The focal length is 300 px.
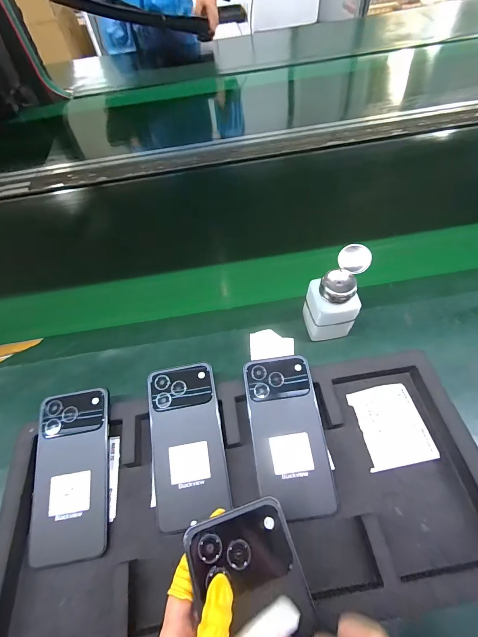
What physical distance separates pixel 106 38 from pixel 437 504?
1.849m

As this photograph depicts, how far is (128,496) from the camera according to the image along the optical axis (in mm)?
319

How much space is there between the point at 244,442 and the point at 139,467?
122 mm

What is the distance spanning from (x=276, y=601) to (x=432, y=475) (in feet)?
0.690

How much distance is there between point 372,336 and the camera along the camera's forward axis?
0.405 meters

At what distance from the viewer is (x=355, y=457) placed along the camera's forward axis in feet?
1.060

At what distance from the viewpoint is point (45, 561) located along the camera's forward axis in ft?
0.927

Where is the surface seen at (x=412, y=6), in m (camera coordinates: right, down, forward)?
(0.784, -1.409, 1.356)

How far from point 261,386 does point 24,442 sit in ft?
0.886

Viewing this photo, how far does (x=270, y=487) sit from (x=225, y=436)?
0.067 m

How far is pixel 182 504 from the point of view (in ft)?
0.981

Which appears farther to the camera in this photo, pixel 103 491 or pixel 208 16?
pixel 208 16

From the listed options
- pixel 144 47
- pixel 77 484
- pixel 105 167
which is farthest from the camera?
pixel 144 47

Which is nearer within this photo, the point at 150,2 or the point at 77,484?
the point at 77,484

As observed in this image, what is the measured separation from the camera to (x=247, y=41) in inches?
56.22

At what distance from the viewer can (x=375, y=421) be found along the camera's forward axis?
1.101 ft

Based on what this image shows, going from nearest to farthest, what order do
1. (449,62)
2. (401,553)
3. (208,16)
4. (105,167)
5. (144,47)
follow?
(401,553) → (105,167) → (208,16) → (144,47) → (449,62)

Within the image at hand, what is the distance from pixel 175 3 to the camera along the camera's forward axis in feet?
3.645

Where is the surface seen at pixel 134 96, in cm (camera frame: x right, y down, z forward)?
(-43.2, -92.3, 124.7)

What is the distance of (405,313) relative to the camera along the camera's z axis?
42.5cm

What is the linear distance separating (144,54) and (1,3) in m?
0.576

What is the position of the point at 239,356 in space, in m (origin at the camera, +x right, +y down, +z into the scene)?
(0.000, 0.050, 0.402)
